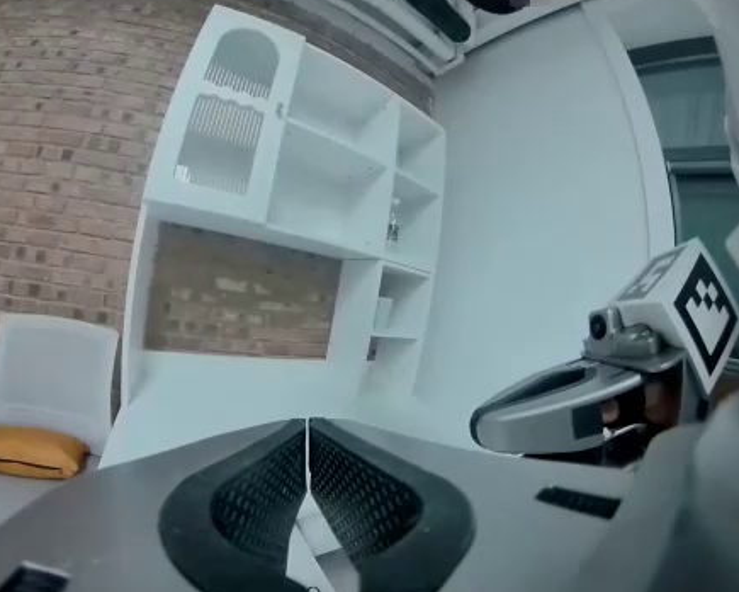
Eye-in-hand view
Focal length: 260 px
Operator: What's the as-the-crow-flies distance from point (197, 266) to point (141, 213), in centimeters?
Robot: about 35.4 centimetres
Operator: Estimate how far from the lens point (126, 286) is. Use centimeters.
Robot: about 58.9 centimetres
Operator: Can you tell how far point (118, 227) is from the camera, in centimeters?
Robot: about 55.3 centimetres
